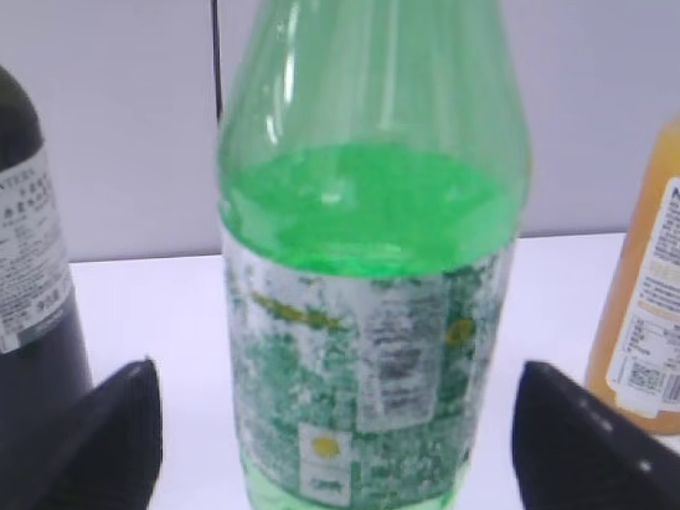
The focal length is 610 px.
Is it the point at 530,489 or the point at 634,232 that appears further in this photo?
the point at 634,232

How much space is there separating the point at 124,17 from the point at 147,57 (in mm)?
22

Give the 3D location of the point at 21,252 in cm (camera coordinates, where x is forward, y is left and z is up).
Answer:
(18.8, 9.9, 0.1)

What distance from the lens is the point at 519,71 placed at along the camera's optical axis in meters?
0.378

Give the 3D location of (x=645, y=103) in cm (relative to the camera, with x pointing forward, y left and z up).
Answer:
(40.6, -20.1, 10.0)

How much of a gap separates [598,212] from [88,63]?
0.348 metres

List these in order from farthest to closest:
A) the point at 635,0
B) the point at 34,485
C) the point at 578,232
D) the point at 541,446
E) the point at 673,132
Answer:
the point at 578,232
the point at 635,0
the point at 673,132
the point at 541,446
the point at 34,485

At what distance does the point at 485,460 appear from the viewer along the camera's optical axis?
244mm

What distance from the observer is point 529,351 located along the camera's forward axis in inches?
12.09

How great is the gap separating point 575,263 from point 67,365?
302mm

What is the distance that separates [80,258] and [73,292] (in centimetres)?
16.2

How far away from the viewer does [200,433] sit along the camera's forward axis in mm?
242

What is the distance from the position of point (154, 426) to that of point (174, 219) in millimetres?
279

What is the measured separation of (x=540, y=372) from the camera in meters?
0.113

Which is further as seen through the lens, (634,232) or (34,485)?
(634,232)

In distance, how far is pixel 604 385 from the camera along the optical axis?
28.0cm

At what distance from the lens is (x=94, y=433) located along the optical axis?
8.8cm

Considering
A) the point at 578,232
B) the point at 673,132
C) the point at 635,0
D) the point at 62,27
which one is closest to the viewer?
the point at 673,132

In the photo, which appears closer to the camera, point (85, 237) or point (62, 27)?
point (62, 27)

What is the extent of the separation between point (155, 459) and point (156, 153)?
0.272m

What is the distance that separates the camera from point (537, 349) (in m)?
0.310

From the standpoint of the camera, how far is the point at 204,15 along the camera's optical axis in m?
0.324

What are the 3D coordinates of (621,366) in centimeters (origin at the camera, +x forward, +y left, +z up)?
(27.0, -12.2, -4.8)
